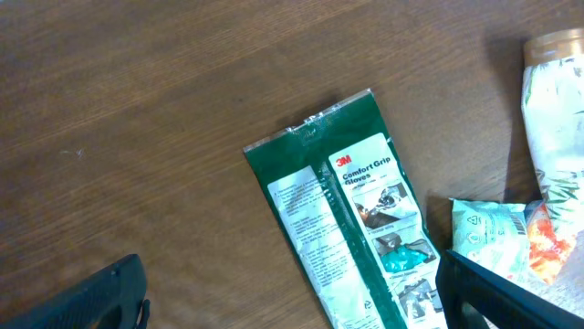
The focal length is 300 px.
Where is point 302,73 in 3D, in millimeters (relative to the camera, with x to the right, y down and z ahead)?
(10, -99, 321)

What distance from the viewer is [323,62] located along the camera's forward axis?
1.060 feet

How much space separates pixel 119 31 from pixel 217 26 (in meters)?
0.102

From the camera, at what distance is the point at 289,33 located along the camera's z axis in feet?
1.053

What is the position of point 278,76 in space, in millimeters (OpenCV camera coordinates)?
(-15, -95, 319)

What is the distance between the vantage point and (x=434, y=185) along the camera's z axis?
32.9cm

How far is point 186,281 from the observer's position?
304 millimetres

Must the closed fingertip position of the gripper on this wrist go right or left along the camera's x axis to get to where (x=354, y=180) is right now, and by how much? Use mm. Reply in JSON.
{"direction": "right", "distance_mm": 63}

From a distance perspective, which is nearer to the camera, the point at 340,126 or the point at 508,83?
the point at 340,126

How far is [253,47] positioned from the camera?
1.041 ft

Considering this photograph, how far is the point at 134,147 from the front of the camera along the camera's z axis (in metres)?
0.305

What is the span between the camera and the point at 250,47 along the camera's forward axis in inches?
12.49

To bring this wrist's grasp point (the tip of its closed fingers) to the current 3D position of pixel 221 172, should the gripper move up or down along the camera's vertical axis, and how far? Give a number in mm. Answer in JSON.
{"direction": "up", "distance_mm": 26}

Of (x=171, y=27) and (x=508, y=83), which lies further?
(x=508, y=83)

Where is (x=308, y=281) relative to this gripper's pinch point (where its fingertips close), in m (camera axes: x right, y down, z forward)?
(0.017, 0.088, 0.211)

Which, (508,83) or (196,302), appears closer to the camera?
(196,302)

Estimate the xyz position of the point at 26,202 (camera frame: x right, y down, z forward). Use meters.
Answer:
(-0.268, 0.038, 0.294)

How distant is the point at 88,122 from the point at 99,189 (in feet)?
0.231

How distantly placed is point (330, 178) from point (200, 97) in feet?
0.527

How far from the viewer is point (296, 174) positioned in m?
0.305

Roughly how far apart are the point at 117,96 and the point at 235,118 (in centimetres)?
12.4

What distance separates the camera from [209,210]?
309 millimetres

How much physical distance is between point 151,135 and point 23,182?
0.436 feet

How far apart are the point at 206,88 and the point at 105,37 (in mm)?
116

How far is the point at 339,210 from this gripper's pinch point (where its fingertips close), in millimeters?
212
